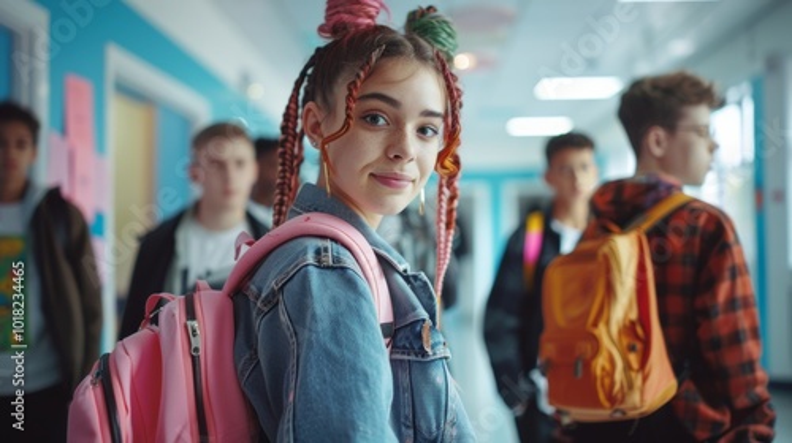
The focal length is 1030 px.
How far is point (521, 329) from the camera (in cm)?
294.3
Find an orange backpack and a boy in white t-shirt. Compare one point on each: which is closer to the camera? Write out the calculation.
Orange backpack: at (607, 326), depth ~ 210.2 cm
Boy in white t-shirt: at (198, 223), depth ~ 266.5 cm
Depths: 210.2 < 266.5
Closer: orange backpack
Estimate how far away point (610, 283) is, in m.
2.107
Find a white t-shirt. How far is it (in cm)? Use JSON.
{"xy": [201, 255], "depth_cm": 257.4}
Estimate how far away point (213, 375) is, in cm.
155.6
